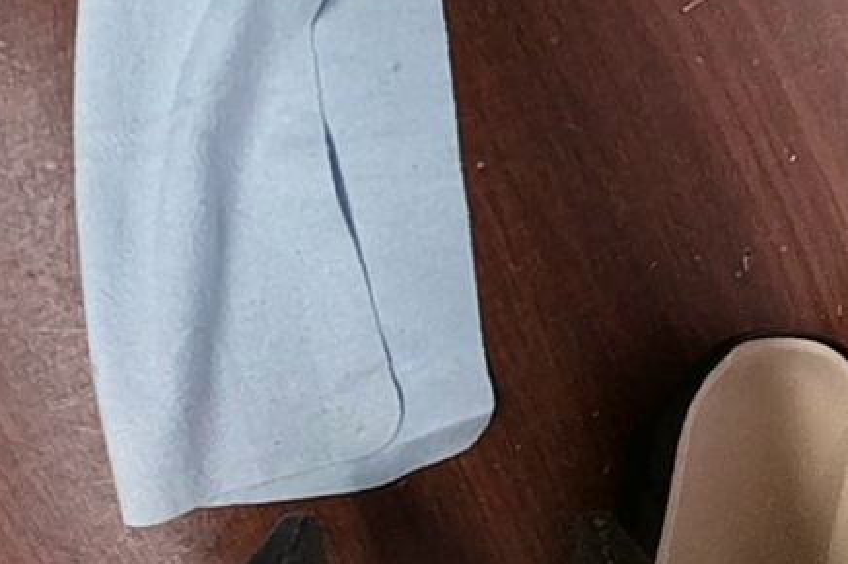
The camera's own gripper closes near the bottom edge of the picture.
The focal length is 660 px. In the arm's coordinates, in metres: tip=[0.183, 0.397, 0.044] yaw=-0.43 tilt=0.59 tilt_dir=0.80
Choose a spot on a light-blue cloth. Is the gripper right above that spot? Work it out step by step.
Light-blue cloth: pixel (275, 240)
Going straight down, the gripper lands at: (414, 489)
Error right in the picture: about -0.026 m
Error up in the picture: about 0.050 m
Picture right, in the arm's axes = (cos(yaw), sin(yaw)) = (cos(-0.43), sin(-0.43)) = (0.909, -0.417)
Picture up, in the arm's axes = (-sin(yaw), cos(yaw)) = (0.417, 0.909)
Move = error right * picture right + error up * picture up = -0.026 * (0.909, -0.417) + 0.050 * (0.417, 0.909) = (-0.003, 0.056) m
New position = tip + move = (0.183, 0.397) + (-0.003, 0.056) = (0.180, 0.453) m
Distance to move = sqrt((-0.003)^2 + 0.056^2) = 0.056 m
Lined up (within 0.02 m)? 0.056 >= 0.02, so no
